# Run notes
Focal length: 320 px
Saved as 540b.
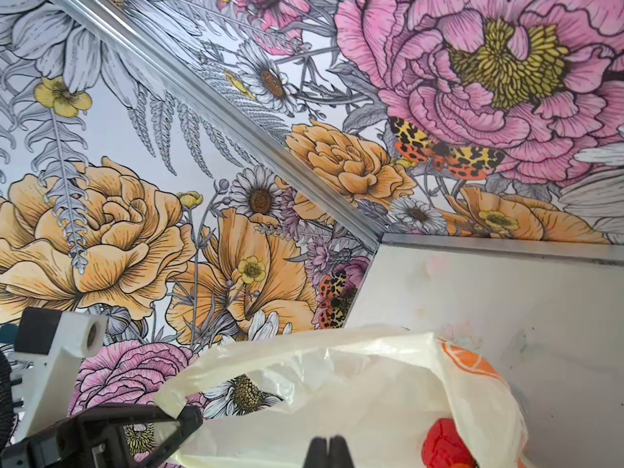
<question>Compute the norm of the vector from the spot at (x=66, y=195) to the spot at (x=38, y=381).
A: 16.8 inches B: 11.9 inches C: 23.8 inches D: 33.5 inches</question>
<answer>A</answer>
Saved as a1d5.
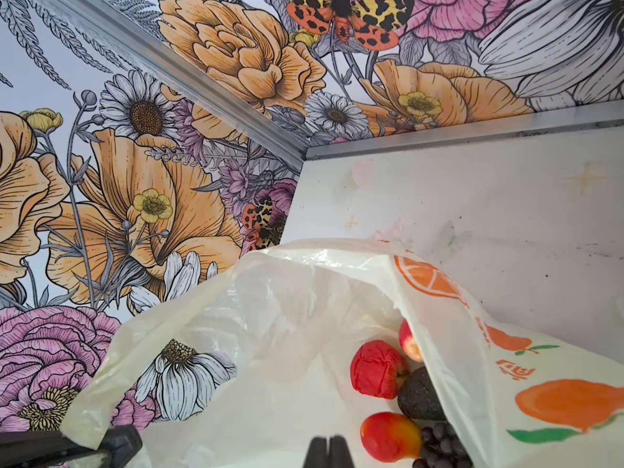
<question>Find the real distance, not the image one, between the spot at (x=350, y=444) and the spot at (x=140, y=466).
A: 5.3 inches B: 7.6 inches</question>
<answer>B</answer>
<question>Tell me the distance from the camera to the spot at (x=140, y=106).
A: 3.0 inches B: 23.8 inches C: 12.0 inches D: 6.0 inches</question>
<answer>B</answer>
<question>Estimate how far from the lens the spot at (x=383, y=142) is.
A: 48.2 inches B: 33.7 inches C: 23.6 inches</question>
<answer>C</answer>
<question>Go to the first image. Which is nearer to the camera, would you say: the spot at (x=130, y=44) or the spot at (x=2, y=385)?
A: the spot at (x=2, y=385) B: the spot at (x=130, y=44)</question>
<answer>A</answer>
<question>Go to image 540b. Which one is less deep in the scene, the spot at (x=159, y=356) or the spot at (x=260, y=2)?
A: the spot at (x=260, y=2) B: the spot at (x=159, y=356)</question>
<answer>A</answer>
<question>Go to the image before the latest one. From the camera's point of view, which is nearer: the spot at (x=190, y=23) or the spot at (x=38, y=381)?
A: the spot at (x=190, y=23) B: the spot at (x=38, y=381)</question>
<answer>B</answer>
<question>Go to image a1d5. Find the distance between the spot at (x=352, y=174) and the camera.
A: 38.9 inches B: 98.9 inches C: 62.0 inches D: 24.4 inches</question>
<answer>D</answer>
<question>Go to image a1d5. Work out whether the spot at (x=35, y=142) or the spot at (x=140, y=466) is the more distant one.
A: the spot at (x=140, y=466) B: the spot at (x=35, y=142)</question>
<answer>B</answer>
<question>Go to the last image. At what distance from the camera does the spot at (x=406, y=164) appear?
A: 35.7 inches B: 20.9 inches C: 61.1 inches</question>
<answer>B</answer>
